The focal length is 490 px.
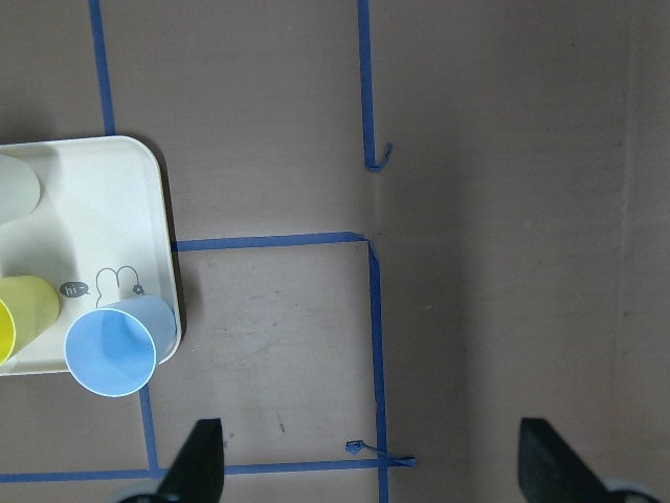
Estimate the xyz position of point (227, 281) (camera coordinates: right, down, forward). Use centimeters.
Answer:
(-10.8, 2.7, 47.5)

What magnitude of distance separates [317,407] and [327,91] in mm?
310

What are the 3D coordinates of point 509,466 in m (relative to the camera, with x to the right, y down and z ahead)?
(0.179, 0.223, 0.507)

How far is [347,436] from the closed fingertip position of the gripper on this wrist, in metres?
0.367

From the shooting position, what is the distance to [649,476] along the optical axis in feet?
1.666

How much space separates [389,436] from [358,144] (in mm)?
297

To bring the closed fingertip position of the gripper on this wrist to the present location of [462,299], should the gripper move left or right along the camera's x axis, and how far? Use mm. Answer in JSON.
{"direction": "right", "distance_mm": 110}

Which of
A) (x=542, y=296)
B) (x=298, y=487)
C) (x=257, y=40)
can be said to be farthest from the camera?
(x=298, y=487)

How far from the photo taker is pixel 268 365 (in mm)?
490

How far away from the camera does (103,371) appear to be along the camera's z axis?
427 millimetres

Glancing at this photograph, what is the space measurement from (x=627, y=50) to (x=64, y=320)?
59.0 cm

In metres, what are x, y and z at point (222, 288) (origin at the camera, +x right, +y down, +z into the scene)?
(-0.113, 0.034, 0.477)

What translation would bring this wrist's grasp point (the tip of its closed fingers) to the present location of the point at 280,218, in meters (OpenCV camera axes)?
(-0.067, -0.091, 0.304)

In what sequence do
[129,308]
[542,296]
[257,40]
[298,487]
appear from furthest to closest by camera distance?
[298,487] > [542,296] > [257,40] > [129,308]

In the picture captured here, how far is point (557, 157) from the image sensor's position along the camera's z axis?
0.451 m

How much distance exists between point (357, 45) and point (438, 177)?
14.0cm

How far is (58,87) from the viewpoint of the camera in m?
0.444

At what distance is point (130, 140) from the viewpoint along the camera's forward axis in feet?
1.452

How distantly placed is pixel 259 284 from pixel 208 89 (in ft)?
0.615

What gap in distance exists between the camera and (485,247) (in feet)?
1.531

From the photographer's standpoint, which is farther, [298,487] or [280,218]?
[298,487]

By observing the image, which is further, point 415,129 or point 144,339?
point 144,339

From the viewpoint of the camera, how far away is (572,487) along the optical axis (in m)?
0.113

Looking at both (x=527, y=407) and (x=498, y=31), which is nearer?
(x=498, y=31)

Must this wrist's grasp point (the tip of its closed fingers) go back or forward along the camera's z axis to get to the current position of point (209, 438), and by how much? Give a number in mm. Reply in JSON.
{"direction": "back", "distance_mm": 29}

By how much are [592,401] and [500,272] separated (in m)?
0.168

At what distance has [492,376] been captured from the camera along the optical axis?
1.605ft
